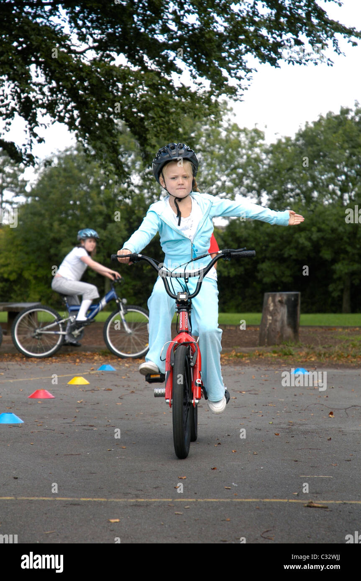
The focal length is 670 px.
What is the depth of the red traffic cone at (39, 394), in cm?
677.3
